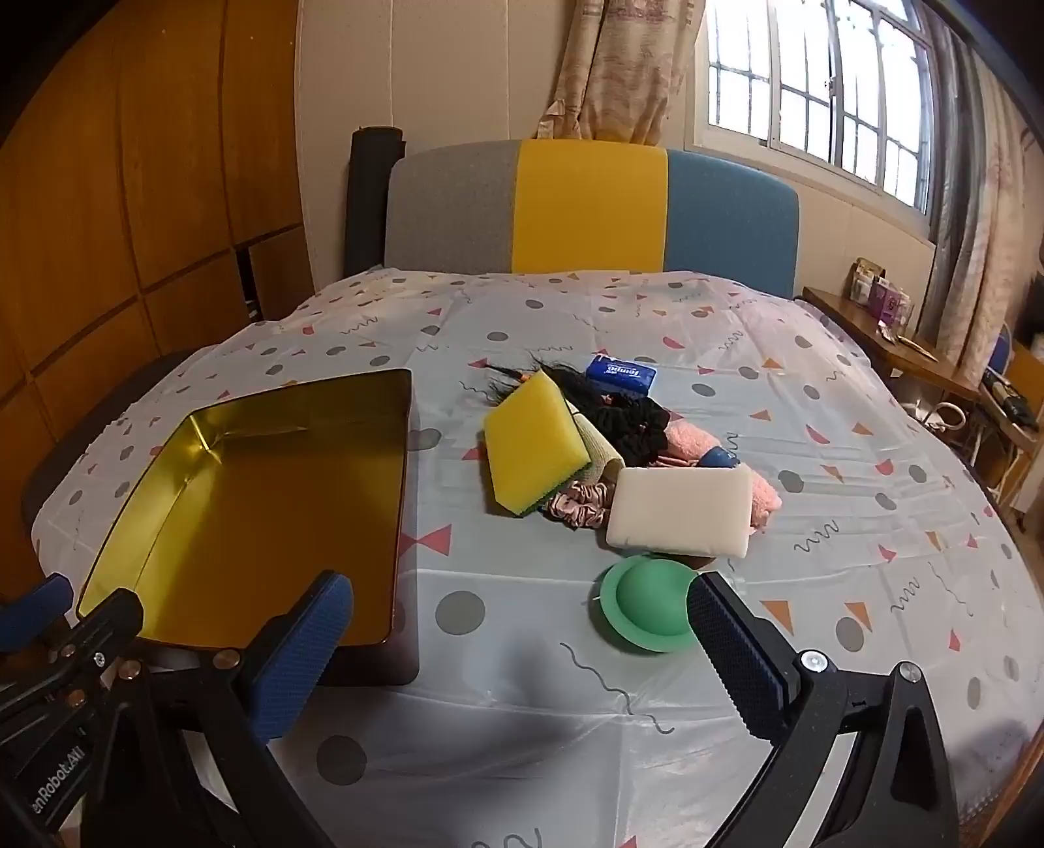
The yellow sponge near (534, 445) or the white patterned cloth near (534, 731), which one's closer?
white patterned cloth
Would the yellow sponge near (534, 445) make it through a 4 cm-wide passage?
No
